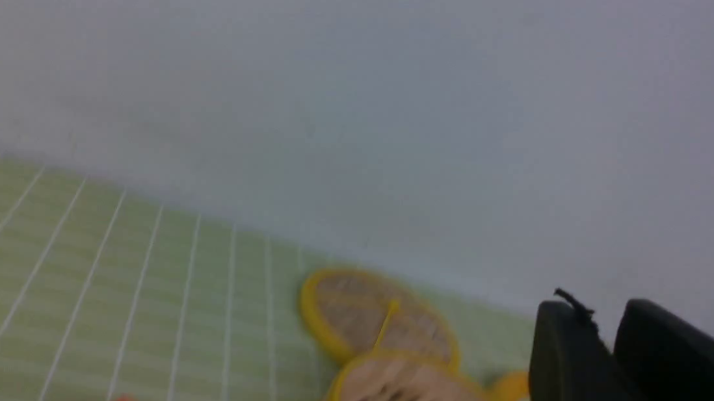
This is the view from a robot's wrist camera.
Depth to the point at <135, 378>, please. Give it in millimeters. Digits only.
516

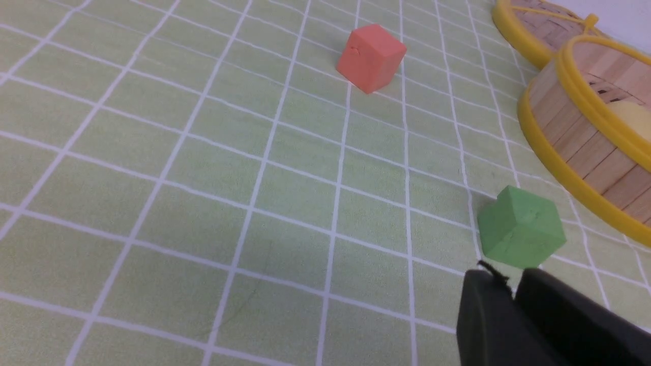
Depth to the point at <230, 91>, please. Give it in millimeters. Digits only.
307

